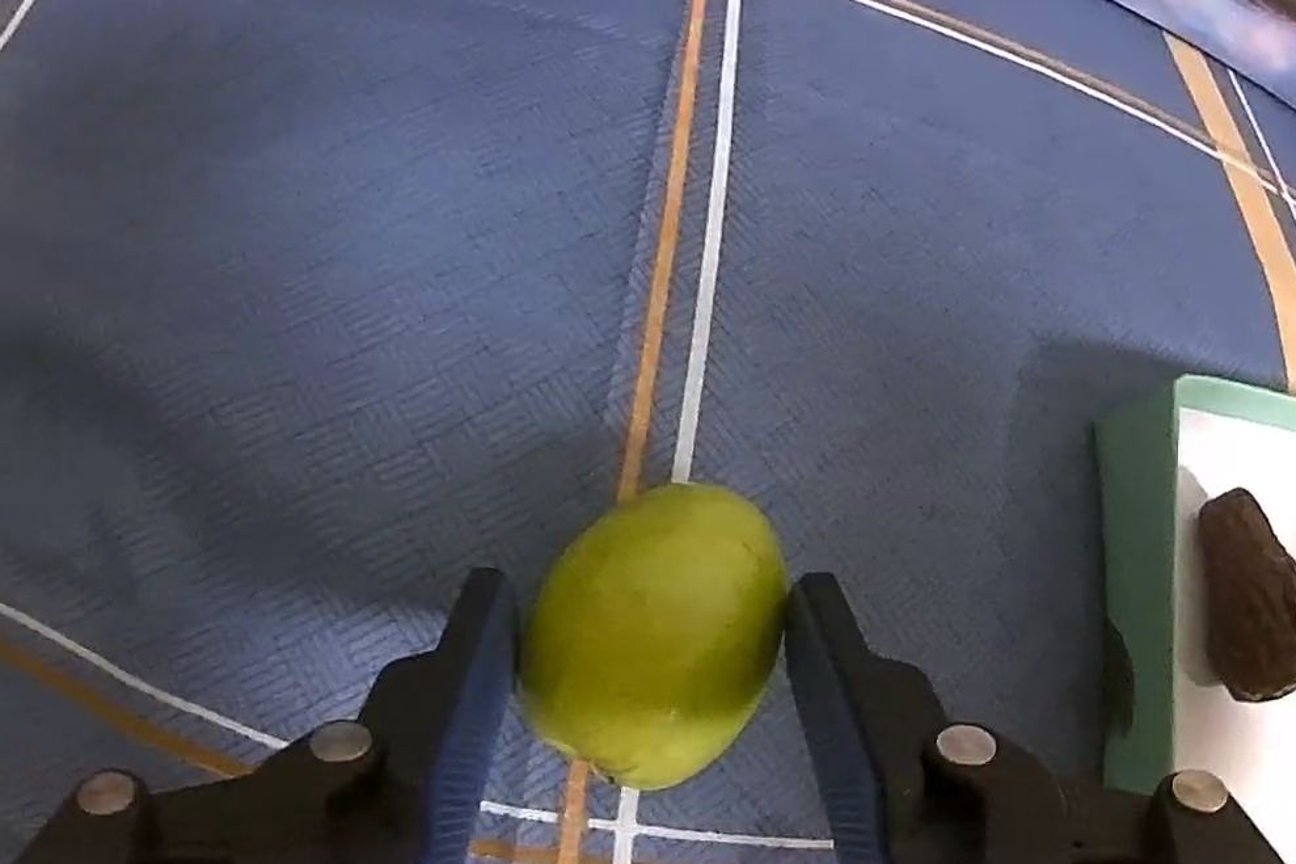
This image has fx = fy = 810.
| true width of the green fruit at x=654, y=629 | 3.6 centimetres. |
